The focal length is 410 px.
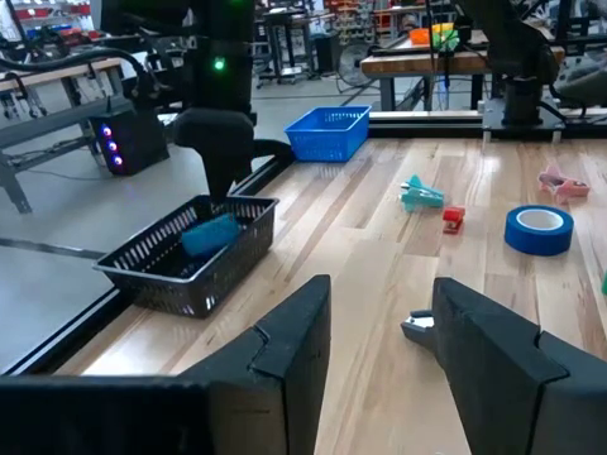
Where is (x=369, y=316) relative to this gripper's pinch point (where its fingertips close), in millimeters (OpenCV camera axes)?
(35, 55, 235)

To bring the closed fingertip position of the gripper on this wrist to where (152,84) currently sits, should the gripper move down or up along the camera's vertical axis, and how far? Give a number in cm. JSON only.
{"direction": "up", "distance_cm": 14.6}

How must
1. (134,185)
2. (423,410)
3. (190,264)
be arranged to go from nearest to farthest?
(423,410)
(190,264)
(134,185)

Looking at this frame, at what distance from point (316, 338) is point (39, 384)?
0.175ft

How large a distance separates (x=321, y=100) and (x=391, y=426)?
4.514 metres

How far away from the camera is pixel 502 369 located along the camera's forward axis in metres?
0.064

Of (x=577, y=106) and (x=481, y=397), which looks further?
(x=577, y=106)

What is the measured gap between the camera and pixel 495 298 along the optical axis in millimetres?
333

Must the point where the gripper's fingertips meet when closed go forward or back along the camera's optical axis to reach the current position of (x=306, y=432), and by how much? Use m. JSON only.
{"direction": "back", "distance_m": 0.029}

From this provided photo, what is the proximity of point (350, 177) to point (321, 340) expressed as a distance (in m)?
0.537

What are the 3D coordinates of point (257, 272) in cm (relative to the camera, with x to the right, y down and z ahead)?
(-4.6, 4.6, 42.9)

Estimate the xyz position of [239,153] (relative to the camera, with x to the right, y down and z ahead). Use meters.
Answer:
(-0.054, -0.064, 0.361)

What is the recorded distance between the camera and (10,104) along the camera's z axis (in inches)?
132.11

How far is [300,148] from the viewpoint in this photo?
2.220 feet

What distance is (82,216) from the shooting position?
9.312 feet

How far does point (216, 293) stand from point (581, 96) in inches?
25.50

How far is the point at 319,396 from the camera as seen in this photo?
0.088 metres

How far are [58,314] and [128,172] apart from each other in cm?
175.7

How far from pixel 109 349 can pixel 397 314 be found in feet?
0.801

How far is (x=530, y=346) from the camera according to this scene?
6.3cm

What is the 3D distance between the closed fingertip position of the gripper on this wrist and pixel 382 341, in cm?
22.1

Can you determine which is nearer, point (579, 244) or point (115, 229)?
point (579, 244)

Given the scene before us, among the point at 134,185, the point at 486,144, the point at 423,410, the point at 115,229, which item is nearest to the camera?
the point at 423,410

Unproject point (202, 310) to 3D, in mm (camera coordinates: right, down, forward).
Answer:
(-87, 73, 370)

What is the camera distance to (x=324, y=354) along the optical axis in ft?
0.305

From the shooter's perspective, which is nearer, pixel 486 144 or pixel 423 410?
pixel 423 410

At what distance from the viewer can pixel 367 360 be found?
0.985 feet
